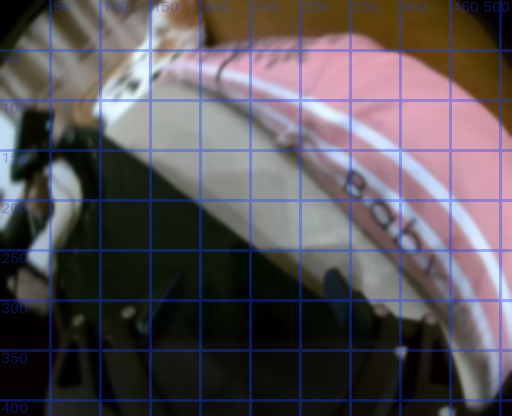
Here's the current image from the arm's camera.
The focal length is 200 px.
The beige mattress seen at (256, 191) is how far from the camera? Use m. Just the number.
0.184

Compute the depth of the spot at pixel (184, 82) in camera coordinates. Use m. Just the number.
0.327

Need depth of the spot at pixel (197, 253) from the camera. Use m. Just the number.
0.168

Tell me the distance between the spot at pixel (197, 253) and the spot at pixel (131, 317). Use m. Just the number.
0.103

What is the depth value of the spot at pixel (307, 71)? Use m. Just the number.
0.111

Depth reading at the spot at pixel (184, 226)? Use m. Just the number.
0.179

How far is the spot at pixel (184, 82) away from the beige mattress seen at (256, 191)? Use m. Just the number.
0.332

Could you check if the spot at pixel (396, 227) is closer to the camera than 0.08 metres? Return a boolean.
false

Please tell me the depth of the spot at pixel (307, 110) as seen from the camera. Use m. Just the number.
0.114

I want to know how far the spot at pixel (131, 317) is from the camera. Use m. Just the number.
0.066

